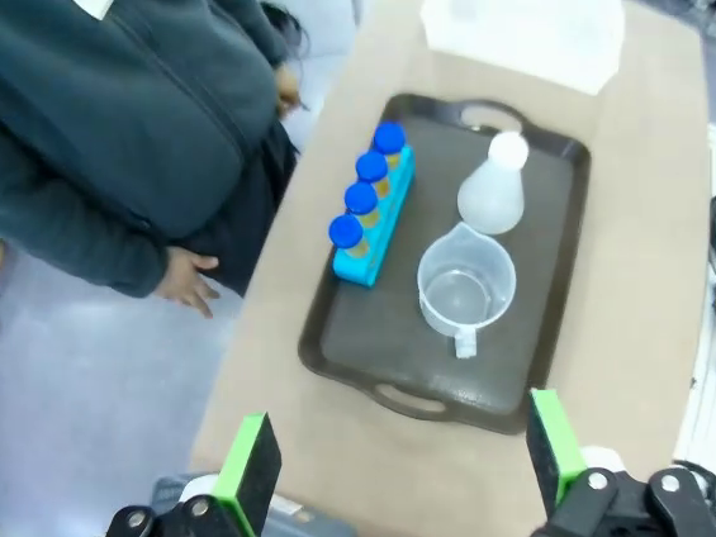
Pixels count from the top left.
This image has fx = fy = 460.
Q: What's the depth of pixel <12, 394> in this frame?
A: 62.5 in
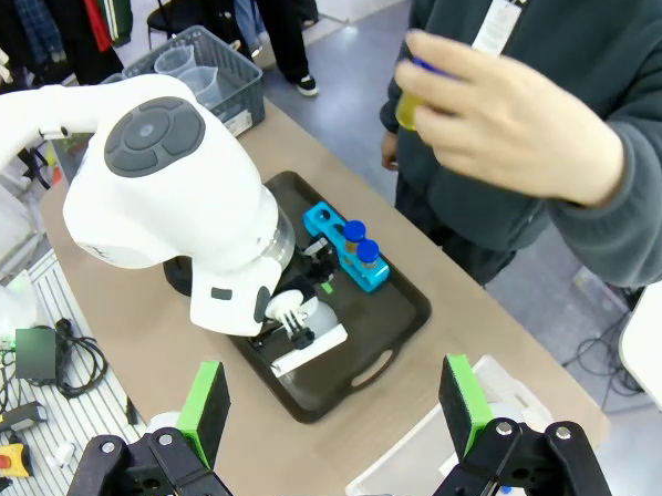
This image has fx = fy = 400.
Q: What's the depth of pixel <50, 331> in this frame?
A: 30.6 in
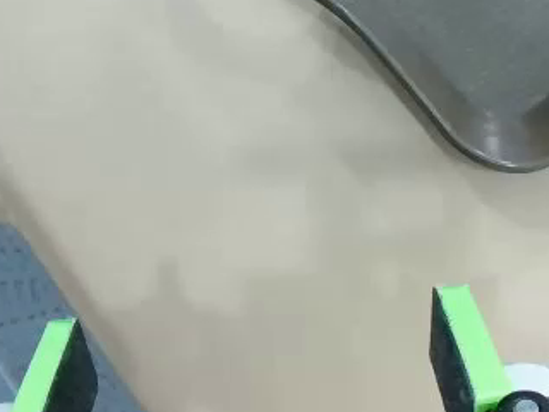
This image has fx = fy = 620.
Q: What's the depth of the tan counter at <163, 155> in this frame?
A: 10.0 in
